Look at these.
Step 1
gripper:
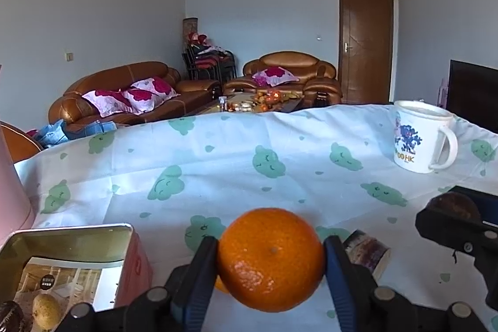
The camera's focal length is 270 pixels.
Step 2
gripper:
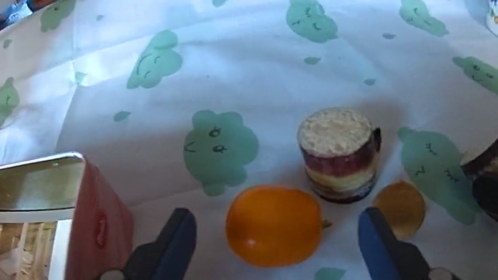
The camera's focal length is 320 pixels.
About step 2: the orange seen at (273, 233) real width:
4 centimetres
